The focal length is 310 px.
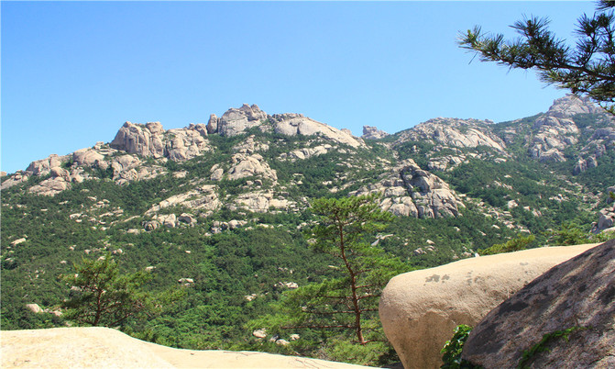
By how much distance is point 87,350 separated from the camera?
11.7 feet

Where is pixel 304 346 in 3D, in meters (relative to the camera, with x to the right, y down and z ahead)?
(-0.12, 7.24, 13.92)

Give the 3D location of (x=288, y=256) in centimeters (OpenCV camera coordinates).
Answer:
(-367, 1373, 5941)

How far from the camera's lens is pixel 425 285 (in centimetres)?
637

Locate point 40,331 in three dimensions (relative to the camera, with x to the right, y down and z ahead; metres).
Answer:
(-3.33, 1.83, 3.88)

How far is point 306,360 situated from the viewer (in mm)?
5434

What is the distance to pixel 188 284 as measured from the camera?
49.7m

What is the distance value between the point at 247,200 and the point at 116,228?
28.6 meters

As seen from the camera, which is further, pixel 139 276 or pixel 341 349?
pixel 139 276

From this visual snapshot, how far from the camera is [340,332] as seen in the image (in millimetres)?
14375

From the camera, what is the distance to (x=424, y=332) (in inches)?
238

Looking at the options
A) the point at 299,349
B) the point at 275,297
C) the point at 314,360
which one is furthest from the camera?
the point at 275,297

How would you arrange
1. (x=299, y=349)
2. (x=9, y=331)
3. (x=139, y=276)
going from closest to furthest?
1. (x=9, y=331)
2. (x=299, y=349)
3. (x=139, y=276)

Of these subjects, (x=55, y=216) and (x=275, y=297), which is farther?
(x=55, y=216)

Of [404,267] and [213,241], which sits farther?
[213,241]

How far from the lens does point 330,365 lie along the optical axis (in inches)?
204

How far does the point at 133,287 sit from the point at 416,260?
4259 cm

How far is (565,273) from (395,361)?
24.5 feet

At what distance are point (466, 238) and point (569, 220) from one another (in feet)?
70.0

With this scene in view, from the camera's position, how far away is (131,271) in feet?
166

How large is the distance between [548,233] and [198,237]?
6464cm

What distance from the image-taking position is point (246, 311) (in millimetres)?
42062

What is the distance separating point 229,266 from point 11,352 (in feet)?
182
